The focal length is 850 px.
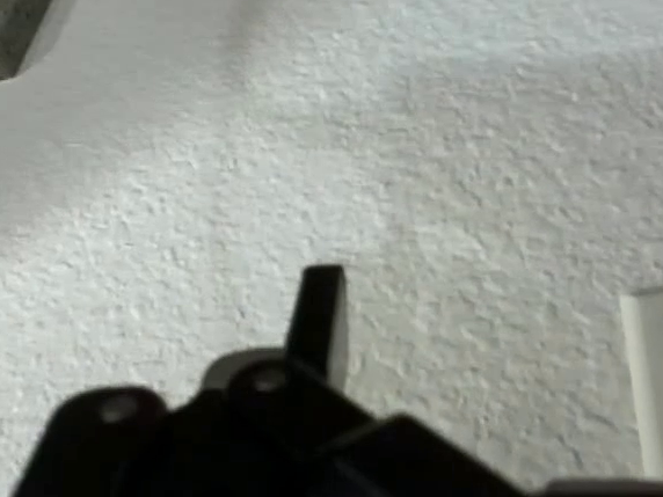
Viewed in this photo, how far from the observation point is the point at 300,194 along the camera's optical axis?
0.889 ft

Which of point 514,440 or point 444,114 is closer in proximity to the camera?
point 514,440

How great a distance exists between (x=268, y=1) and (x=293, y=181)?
10.2 cm

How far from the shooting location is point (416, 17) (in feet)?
0.984

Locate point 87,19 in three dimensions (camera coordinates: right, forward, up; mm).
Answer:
(-107, 388, 103)

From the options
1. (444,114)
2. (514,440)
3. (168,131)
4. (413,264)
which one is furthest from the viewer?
(168,131)

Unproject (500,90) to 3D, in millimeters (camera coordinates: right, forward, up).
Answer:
(54, 264, 50)

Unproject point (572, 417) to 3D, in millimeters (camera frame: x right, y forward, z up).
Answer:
(56, 194, -39)

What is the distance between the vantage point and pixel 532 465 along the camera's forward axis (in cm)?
19.1

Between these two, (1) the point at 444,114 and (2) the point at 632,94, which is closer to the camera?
(2) the point at 632,94

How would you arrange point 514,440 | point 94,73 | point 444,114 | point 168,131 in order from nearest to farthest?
point 514,440 → point 444,114 → point 168,131 → point 94,73

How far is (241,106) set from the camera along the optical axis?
309mm

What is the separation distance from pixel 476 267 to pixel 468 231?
13 millimetres

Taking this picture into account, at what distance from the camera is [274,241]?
263mm

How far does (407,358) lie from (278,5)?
17.6 cm

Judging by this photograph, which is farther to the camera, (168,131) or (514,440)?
(168,131)

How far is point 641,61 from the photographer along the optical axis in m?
0.249

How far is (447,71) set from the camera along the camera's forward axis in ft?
0.912

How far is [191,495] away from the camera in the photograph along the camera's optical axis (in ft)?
0.380

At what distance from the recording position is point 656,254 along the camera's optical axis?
21.0 centimetres

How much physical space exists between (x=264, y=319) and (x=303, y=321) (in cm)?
11.4

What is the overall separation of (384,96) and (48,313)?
0.424 ft

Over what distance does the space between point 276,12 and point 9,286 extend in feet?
0.460
